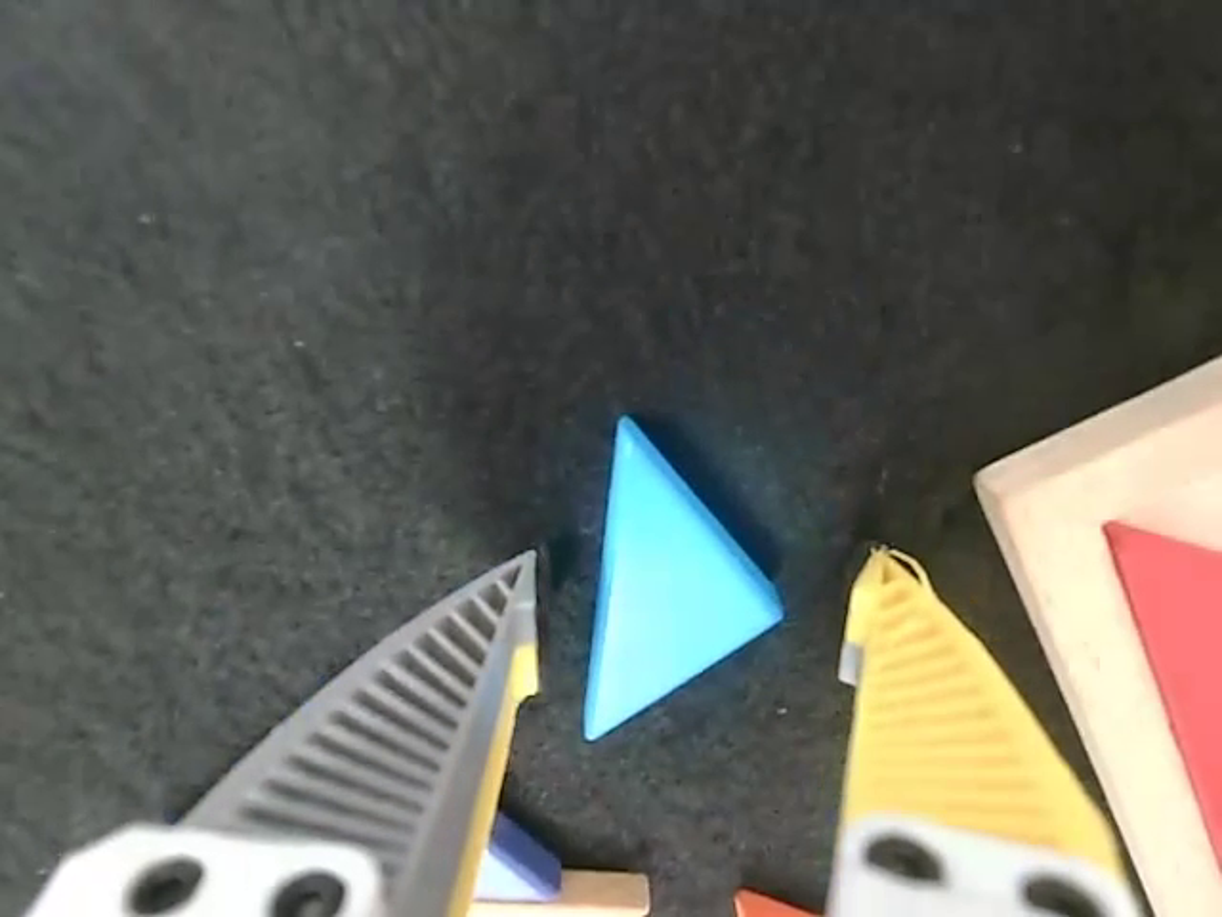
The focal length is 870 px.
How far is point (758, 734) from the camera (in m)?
0.13
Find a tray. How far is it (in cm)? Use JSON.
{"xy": [1079, 512], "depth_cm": 10.8}
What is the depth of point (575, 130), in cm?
9.4
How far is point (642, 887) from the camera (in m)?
0.14
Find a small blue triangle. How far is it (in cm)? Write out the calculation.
Location: (669, 583)
Edges: (600, 577), (778, 597)
Size in pixels = √((778 - 600)² + (597 - 577)²) = 179 px
Real size ≈ 2.4 cm
Depth = focal length × real size / size in pixels = 870 × 2.4 / 179 = 11.7 cm
